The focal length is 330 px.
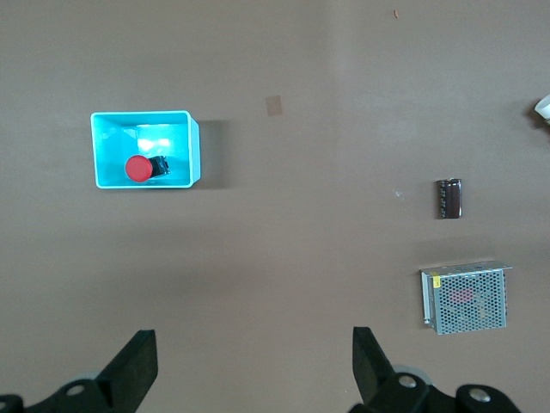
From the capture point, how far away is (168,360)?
0.589 meters

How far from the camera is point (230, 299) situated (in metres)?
0.570

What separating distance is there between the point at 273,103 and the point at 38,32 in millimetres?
390

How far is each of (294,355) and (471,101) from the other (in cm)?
50.8

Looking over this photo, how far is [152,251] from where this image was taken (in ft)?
1.850

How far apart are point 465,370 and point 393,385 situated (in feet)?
1.956

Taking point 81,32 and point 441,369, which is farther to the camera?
point 441,369

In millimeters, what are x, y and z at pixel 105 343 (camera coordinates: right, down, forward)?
(-307, 238, 589)

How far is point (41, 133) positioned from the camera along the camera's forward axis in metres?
0.544

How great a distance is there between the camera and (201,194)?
549 mm

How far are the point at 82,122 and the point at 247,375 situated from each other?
1.685ft

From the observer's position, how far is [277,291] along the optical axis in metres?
0.566

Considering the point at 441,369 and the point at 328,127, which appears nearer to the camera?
the point at 328,127

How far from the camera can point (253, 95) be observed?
1.727 feet

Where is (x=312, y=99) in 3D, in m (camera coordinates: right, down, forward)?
(0.055, -0.175, 0.524)

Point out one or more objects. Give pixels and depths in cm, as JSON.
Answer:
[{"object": "button", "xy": [138, 168], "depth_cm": 46.9}, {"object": "bin", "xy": [193, 151], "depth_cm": 48.7}]

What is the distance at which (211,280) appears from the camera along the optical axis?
0.567m
